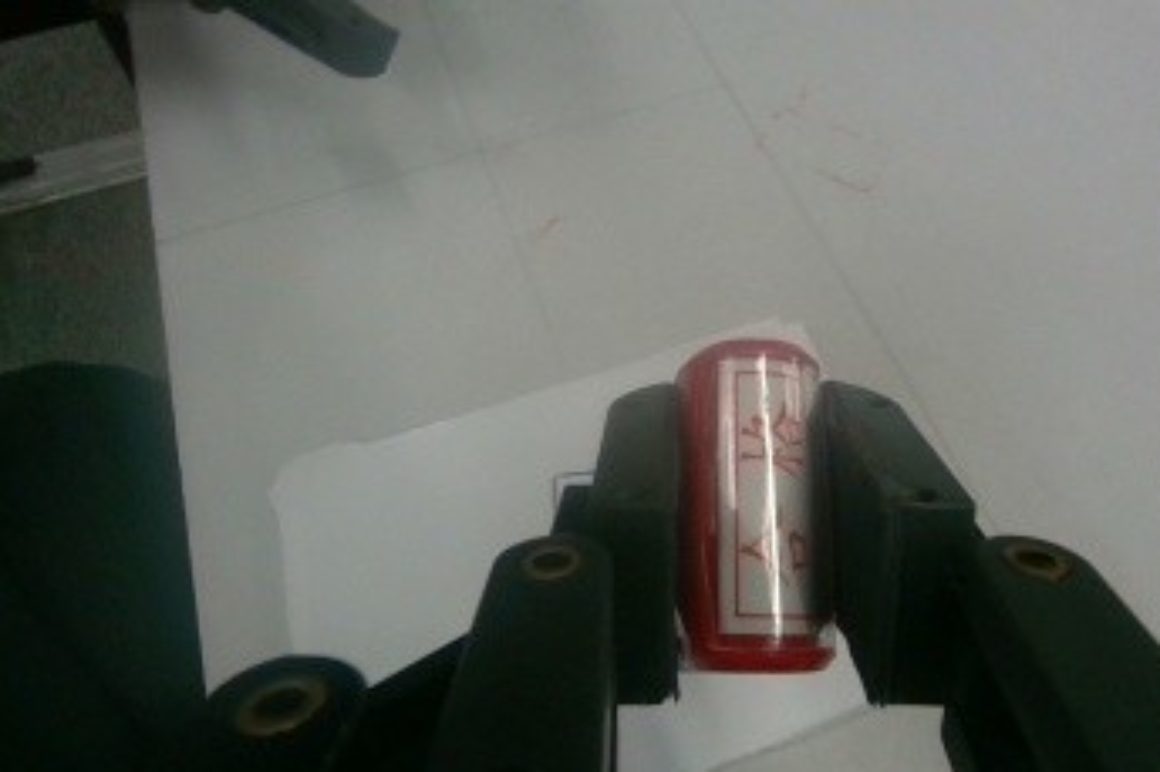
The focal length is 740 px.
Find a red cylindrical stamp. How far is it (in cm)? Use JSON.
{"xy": [757, 611], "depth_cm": 8.4}
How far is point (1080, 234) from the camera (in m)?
0.240
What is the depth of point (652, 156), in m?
0.251
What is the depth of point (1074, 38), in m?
0.282
